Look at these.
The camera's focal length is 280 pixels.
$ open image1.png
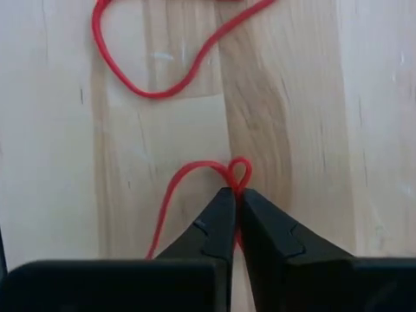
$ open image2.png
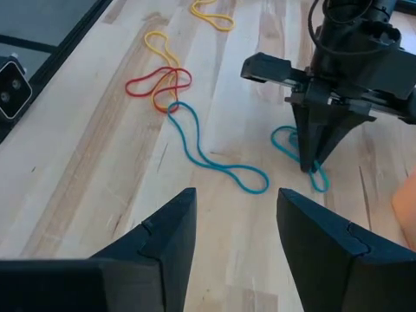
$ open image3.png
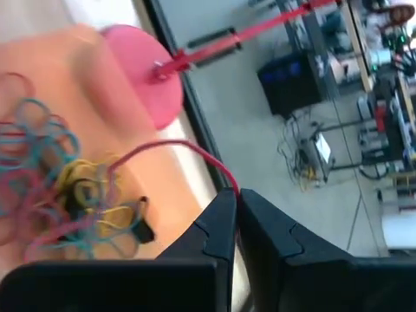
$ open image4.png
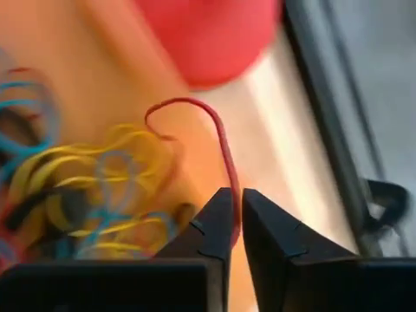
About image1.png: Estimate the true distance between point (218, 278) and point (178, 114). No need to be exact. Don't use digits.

Eight centimetres.

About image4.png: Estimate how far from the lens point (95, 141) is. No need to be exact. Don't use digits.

Twenty centimetres.

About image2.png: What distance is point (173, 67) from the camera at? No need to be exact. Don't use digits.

Thirty-six centimetres.

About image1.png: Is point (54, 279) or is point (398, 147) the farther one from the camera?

Point (398, 147).

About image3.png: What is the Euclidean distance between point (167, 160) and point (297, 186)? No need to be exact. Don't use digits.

Two hundred seventy-six centimetres.

